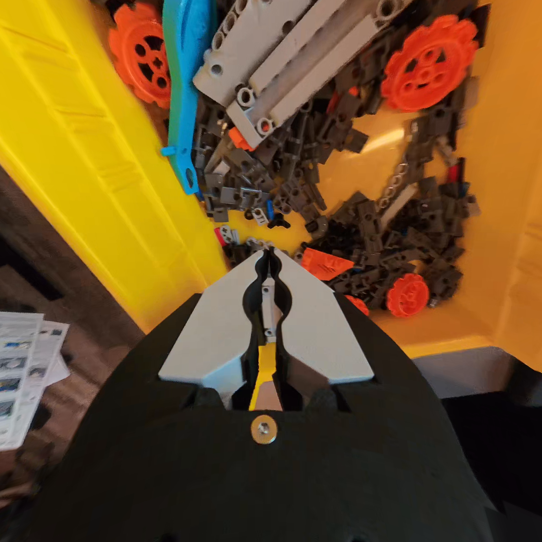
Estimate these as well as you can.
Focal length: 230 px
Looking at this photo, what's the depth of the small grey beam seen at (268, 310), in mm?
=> 201 millimeters
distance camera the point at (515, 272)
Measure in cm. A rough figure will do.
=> 14 centimeters
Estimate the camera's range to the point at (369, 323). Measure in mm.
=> 82 millimeters
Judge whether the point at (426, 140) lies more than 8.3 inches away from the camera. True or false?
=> False
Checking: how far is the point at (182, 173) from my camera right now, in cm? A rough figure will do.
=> 14 centimeters
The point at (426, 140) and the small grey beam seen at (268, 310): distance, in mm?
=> 165 millimeters
